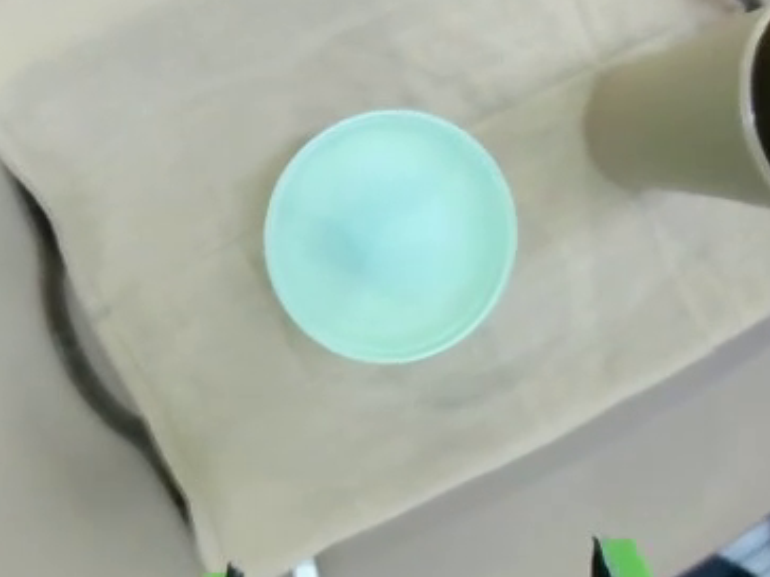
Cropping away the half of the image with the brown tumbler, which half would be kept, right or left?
left
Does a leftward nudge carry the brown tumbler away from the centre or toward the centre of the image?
toward the centre
